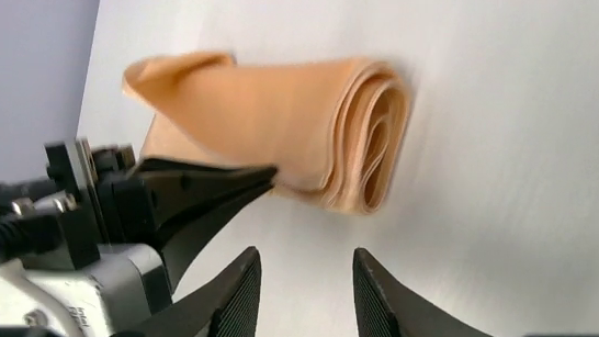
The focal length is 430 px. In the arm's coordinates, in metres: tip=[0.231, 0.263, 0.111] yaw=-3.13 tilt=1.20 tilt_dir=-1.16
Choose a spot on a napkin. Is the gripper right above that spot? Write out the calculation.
Napkin: at (289, 119)
Spot straight below the gripper: (442, 264)
Error right in the picture: about -0.091 m
Error up in the picture: about 0.094 m
Picture right, in the arm's axes = (cos(yaw), sin(yaw)) = (cos(-3.13), sin(-3.13)) = (-1.000, -0.012)
Picture up, in the arm's axes = (-sin(yaw), cos(yaw)) = (0.012, -1.000)
Move = error right * picture right + error up * picture up = -0.091 * (-1.000, -0.012) + 0.094 * (0.012, -1.000) = (0.092, -0.093) m
Goal = tip + move = (0.231, 0.263) + (0.092, -0.093) = (0.323, 0.170) m
Distance to move = sqrt(0.092^2 + (-0.093)^2) = 0.131 m
Lined up (within 0.02 m)? 0.131 >= 0.02, so no
